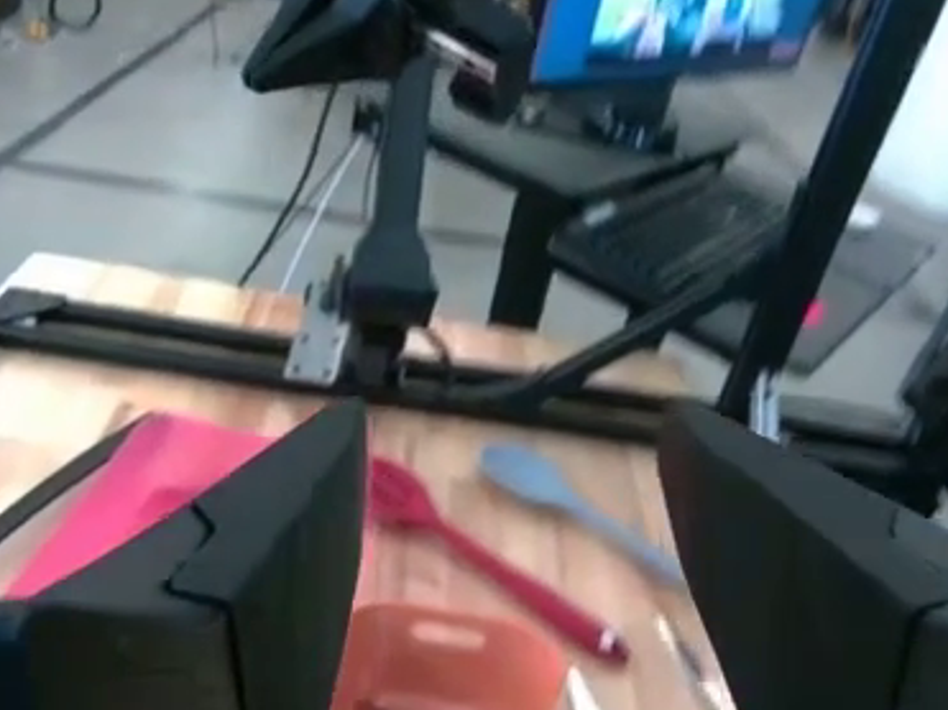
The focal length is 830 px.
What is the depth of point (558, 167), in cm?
108.8
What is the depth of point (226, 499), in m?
0.076
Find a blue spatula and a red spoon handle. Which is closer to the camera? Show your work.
Blue spatula: at (522, 473), depth ~ 74.4 cm
Red spoon handle: at (555, 611), depth ~ 61.9 cm
Compare the depths: 61.9 < 74.4
Answer: red spoon handle
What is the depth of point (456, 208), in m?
3.250
